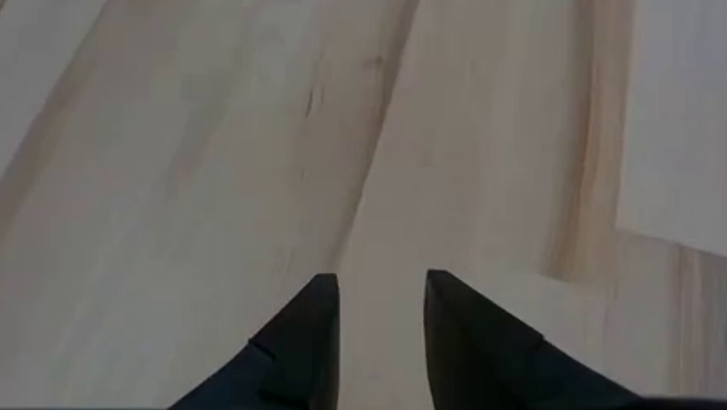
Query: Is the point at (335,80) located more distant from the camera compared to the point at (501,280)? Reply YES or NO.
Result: YES.
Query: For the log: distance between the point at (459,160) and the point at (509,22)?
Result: 7.5 centimeters.
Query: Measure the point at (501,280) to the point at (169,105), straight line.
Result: 14.6 centimeters.
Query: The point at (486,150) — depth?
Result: 21.6 centimeters.
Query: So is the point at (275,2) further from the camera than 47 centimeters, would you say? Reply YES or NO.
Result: NO.
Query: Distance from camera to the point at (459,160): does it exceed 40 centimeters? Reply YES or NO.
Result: NO.
